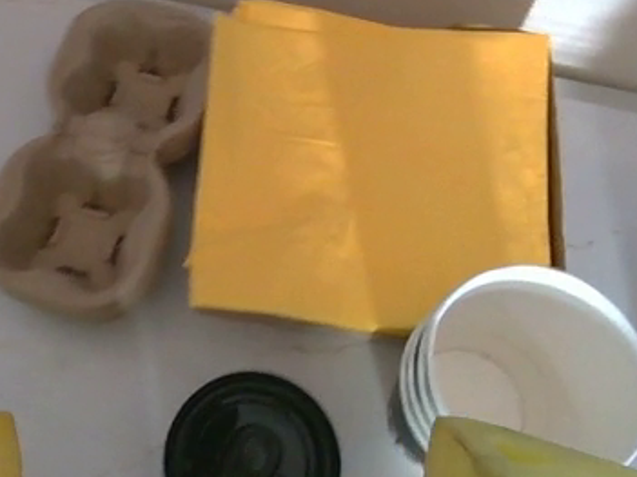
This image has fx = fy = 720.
(1) In the frame, which way do you look from the black lid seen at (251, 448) to find the yellow napkin seen at (372, 176): down or up?
Solution: up
(2) gripper left or right of the yellow napkin seen at (372, 176)?
Solution: left
(3) Is the black lid positioned to the left of the end effector?
Solution: no
